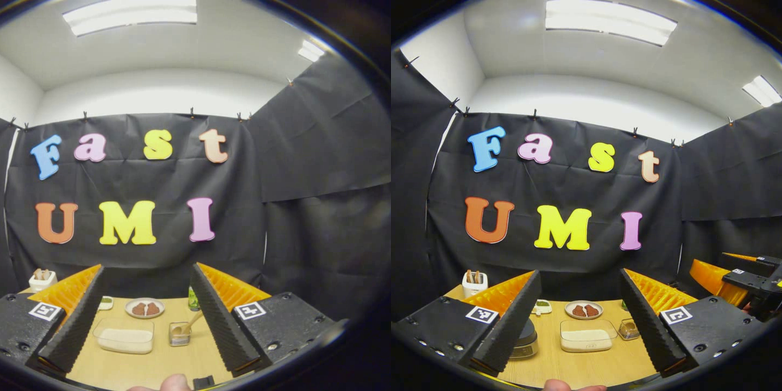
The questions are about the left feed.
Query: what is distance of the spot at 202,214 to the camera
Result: ~45.3 in
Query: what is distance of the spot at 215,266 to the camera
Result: ~43.1 in
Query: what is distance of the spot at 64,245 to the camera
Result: ~33.3 in
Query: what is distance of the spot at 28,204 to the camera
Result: ~30.5 in
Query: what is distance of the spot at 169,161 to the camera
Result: ~46.7 in
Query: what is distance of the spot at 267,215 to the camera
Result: ~46.9 in
